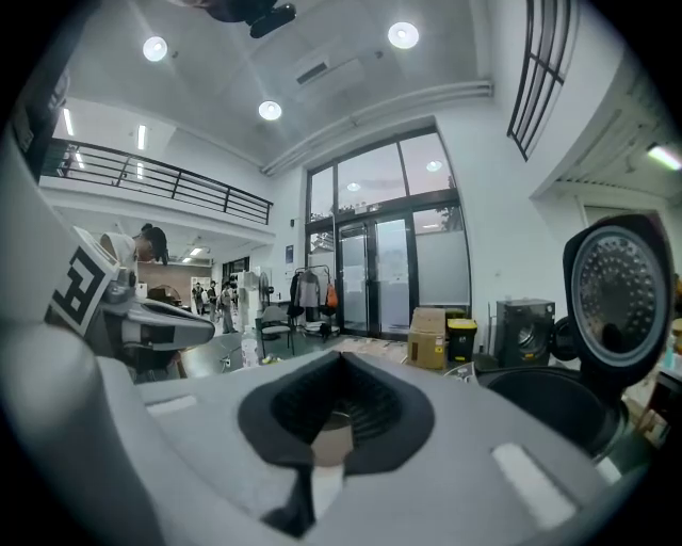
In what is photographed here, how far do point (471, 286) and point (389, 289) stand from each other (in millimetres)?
1423

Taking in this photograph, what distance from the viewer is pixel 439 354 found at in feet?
5.593

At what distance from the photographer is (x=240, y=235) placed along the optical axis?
11.495 ft

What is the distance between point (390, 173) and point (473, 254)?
2276 millimetres

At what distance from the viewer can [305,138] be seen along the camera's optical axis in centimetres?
335.4

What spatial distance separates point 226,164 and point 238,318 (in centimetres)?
427.2

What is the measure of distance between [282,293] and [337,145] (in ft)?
12.956

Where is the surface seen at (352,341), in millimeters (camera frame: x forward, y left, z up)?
(2895, -193, -1276)

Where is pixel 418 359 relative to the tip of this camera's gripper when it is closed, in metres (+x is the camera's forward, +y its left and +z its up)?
(1.736, -1.004, -1.069)

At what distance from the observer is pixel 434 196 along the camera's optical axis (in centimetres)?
251.0

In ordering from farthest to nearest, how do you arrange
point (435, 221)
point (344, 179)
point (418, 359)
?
point (344, 179), point (435, 221), point (418, 359)

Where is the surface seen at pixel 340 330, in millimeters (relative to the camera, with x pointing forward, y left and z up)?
(3393, 32, -1219)

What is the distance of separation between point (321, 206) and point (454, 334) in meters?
3.843

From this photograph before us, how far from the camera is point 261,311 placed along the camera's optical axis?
12.360 feet

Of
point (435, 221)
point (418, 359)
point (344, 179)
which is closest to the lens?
point (418, 359)

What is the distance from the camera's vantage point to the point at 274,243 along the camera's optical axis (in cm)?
425.3

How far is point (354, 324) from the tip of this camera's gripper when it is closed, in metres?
3.341

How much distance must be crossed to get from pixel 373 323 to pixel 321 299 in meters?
1.276

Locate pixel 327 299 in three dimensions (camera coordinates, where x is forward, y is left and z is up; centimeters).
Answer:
(303.1, 27.2, -47.8)

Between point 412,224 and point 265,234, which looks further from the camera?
point 265,234

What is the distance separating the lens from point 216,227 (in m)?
2.991

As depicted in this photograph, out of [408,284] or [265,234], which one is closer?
[408,284]

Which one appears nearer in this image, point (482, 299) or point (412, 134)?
point (482, 299)

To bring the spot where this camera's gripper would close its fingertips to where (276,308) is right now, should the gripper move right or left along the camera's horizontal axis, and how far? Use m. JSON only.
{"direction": "left", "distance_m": 1.136}

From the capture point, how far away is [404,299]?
110.33 inches

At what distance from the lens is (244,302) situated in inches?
162.47

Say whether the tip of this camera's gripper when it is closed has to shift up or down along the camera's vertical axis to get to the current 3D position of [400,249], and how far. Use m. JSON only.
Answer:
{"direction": "up", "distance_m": 0.521}
